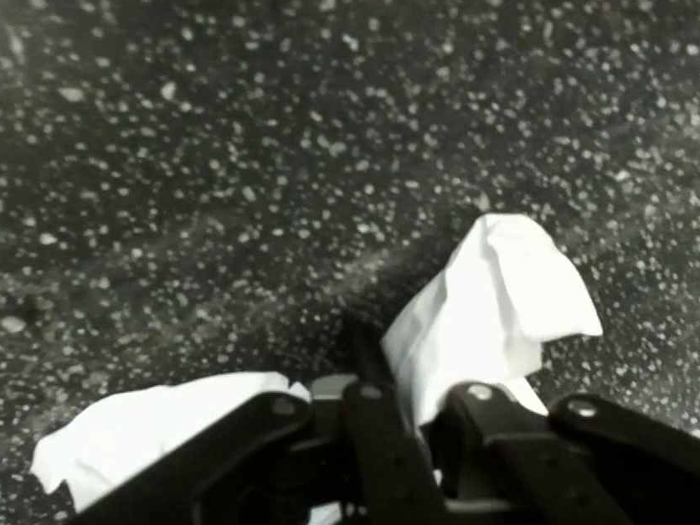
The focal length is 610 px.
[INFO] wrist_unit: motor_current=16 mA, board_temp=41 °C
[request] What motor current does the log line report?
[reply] 16 mA
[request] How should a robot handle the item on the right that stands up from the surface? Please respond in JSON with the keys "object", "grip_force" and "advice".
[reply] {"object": "crumpled white sheet, resembling paper or tissue", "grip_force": "light", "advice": "Pinch a raised fold gently and lift slowly to avoid tearing it."}
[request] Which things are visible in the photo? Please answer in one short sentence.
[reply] Crumpled white pieces resembling paper or tissue, a black gripper and a dark speckled surface are visible.
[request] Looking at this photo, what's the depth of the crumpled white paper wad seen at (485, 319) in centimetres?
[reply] Approximately 14.8 centimeters.
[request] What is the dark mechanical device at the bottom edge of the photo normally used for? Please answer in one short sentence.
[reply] It is a gripper, which is normally used for grasping and moving objects.
